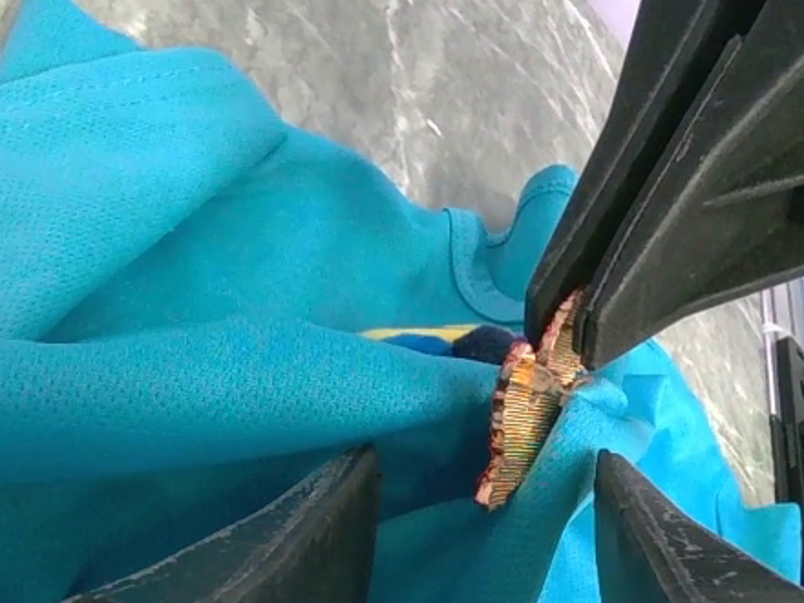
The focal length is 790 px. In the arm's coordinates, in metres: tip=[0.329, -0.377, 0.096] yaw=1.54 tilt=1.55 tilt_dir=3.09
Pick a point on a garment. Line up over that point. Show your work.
Garment: pixel (81, 267)
Going straight down, the gripper lands at: (484, 466)
Error right in the picture ≈ -0.068 m
Error up in the picture ≈ 0.040 m
Picture right, in the arm's axes = (cos(yaw), sin(yaw)) = (cos(1.54), sin(1.54)) = (0.031, 1.000)
Picture up, in the arm's axes = (-sin(yaw), cos(yaw)) = (-1.000, 0.031)
Move = error right × picture right + error up × picture up = -0.068 × (0.031, 1.000) + 0.040 × (-1.000, 0.031) = (-0.042, -0.067) m
New position = tip + move = (0.329, -0.377) + (-0.042, -0.067) = (0.287, -0.444) m
Distance to move = √((-0.042)² + (-0.067)²) = 0.079 m
Already lined up (within 0.02 m)? 0.079 ≥ 0.02, so no
